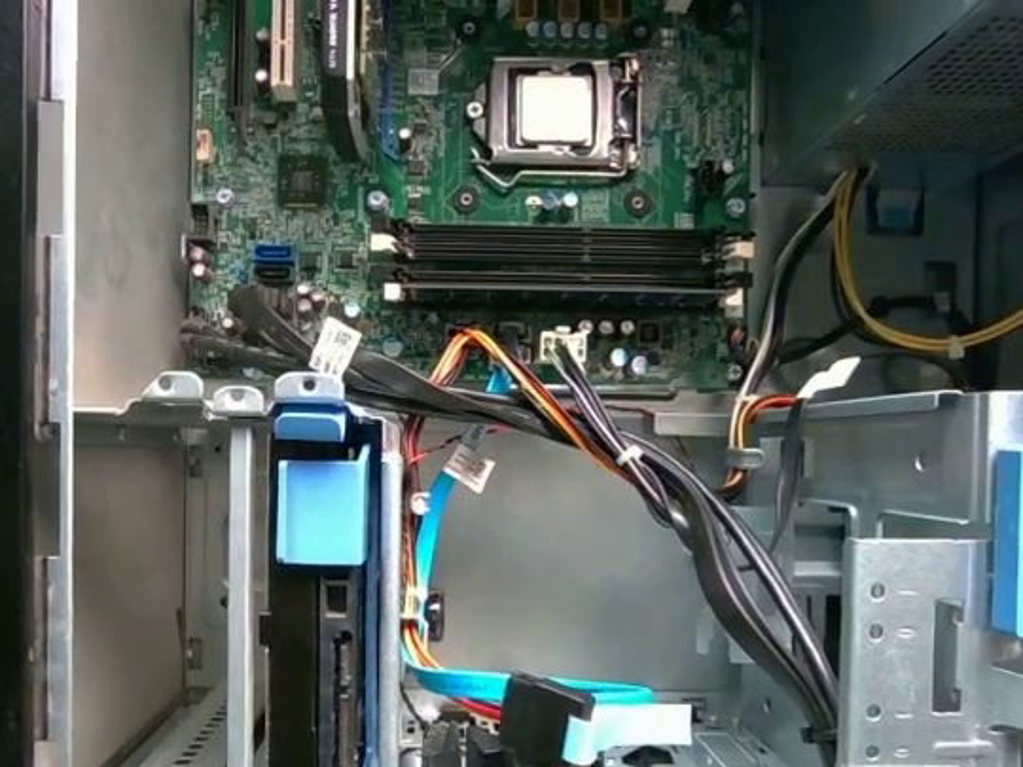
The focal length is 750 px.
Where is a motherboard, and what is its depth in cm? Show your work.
Location: (521, 169)
Endpoints: (192, 196), (749, 196)
Apparent size = 749 - 192 = 557 px
Physical size: about 24.4 cm
Distance from the camera = focal length * physical size / apparent size = 750 * 24.4 / 557 = 32.9 cm
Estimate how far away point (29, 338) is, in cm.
17.1
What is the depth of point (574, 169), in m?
0.324
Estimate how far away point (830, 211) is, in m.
0.316
